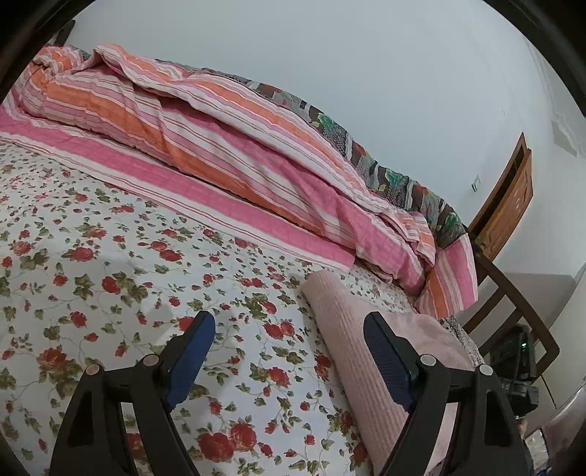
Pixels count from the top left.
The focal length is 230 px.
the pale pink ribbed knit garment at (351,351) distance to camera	21 centimeters
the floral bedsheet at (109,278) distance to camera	15 centimeters
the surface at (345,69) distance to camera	51 centimeters
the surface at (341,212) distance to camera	46 centimeters
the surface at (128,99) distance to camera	25 centimeters
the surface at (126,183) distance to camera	26 centimeters
